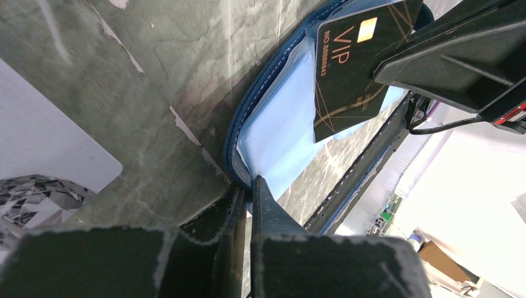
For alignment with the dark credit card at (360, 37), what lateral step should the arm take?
Right: 54 mm.
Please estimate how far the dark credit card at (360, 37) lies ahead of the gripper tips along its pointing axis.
45 mm.
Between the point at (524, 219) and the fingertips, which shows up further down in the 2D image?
The point at (524, 219).
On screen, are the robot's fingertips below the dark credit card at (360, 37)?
Yes.
